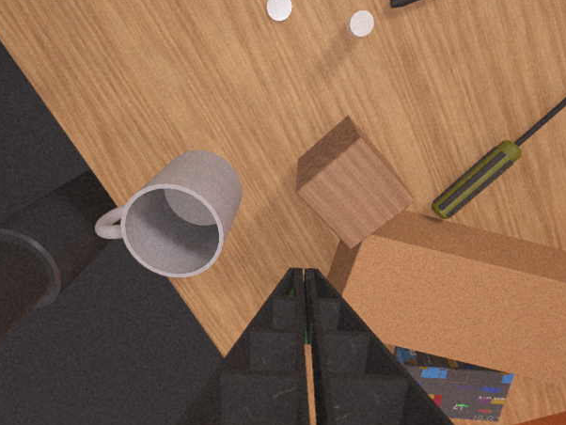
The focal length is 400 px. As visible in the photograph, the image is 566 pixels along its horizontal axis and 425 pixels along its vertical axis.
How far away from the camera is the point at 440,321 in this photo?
306mm

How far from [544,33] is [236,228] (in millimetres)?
278

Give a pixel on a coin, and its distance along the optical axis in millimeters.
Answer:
(279, 7), 288 millimeters

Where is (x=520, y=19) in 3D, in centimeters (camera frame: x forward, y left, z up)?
(28.5, -16.7, 13.6)

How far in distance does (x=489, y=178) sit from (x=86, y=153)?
13.03 inches

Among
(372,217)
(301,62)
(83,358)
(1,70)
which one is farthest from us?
(83,358)

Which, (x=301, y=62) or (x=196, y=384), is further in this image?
(x=196, y=384)

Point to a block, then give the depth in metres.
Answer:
(350,183), 0.255 metres

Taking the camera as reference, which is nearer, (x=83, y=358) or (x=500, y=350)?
(x=500, y=350)

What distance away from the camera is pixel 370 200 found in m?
0.259

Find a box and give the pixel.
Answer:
[463,294]

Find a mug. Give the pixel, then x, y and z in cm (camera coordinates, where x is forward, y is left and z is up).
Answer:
(177, 216), at (35.4, 9.4, -0.4)

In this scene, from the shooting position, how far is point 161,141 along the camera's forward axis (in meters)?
0.334

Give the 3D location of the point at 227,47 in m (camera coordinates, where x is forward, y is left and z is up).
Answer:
(0.302, 0.042, 0.125)

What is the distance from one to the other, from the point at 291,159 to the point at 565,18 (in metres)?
0.217

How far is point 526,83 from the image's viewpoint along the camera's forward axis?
11.86 inches

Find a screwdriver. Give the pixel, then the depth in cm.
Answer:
(488, 168), 31.0 cm

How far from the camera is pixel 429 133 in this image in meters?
0.320

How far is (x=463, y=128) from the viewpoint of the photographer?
31.7 centimetres

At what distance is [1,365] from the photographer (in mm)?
1277

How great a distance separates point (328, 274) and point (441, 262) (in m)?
0.113

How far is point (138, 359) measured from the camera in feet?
4.047

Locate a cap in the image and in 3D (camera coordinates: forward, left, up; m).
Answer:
(360,23), at (0.264, -0.051, 0.124)
